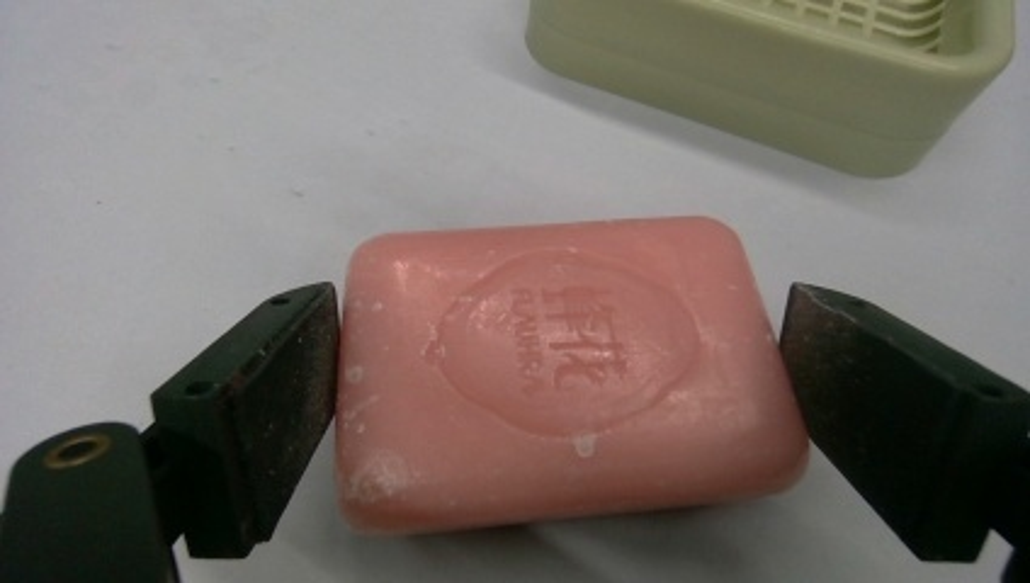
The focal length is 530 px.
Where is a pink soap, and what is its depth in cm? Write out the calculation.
Pixel: (567, 387)
Edges: (340, 386), (779, 361)
Apparent size = sqrt((779 - 340)**2 + (386 - 361)**2) = 440 px
Physical size ~ 6.6 cm
Depth = focal length * physical size / apparent size = 530 * 6.6 / 440 = 8.0 cm
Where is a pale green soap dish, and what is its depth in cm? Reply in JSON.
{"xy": [841, 78], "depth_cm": 12.8}
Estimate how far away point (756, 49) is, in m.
0.131
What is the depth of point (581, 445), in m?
0.072
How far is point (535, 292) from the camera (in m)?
0.082
